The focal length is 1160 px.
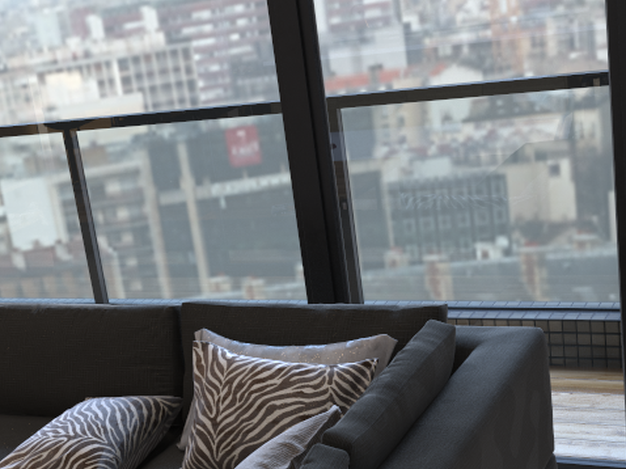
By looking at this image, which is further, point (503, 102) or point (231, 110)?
point (231, 110)

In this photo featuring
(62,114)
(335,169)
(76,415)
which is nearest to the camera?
(76,415)

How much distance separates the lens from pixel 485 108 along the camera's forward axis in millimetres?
3363

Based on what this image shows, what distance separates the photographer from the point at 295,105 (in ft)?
11.6

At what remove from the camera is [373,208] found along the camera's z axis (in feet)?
11.7

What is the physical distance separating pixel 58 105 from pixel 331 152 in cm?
101

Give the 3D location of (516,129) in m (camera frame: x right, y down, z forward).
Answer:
(0.56, -0.29, 3.34)

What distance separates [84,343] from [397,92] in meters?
1.18

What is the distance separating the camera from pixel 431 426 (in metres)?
2.57

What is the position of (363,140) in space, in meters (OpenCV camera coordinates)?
(0.15, -0.28, 3.53)

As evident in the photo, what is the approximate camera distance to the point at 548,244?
3.40m

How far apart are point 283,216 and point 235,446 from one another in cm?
108

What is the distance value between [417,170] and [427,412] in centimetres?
102

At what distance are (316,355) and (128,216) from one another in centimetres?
123

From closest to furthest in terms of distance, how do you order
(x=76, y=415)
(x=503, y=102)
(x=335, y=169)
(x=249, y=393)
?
1. (x=249, y=393)
2. (x=76, y=415)
3. (x=503, y=102)
4. (x=335, y=169)

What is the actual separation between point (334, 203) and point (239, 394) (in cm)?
94

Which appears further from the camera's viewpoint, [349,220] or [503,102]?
[349,220]

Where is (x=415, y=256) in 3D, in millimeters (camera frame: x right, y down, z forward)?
(307, 67, 3568)

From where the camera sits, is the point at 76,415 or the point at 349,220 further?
the point at 349,220

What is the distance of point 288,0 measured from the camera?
3468 mm

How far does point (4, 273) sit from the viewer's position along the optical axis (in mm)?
4247

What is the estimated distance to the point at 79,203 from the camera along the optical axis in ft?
13.2

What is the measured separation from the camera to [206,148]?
12.3 ft
